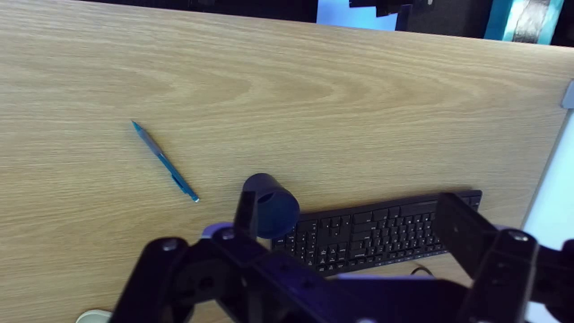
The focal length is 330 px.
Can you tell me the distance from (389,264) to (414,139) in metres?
0.257

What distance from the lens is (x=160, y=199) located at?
47.6 centimetres

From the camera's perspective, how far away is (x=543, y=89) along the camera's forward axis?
59.9cm

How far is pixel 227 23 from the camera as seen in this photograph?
410 mm

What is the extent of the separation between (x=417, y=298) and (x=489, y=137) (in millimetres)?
627

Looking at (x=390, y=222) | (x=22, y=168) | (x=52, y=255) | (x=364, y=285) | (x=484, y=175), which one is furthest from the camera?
(x=484, y=175)

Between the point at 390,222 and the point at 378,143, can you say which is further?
the point at 390,222

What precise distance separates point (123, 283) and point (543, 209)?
0.830m

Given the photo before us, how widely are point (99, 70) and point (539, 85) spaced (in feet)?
2.319

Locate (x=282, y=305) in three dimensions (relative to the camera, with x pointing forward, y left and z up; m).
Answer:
(0.084, 0.001, -0.036)

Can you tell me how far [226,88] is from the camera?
0.440 metres

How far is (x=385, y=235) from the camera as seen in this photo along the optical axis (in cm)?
59.8

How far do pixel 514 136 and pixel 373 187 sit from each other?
298 mm

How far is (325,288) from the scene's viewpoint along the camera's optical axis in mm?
82

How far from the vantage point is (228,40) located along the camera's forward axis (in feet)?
1.370

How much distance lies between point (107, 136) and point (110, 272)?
21.8 centimetres

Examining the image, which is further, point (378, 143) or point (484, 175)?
point (484, 175)

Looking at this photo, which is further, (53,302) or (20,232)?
(53,302)

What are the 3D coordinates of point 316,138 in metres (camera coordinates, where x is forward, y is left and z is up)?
(0.509, -0.044, 0.038)

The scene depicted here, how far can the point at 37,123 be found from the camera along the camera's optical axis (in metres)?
0.394

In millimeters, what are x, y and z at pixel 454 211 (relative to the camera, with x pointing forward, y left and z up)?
(144, -73, -21)

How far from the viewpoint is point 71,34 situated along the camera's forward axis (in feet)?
1.212

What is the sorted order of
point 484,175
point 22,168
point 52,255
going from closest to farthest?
point 22,168 → point 52,255 → point 484,175
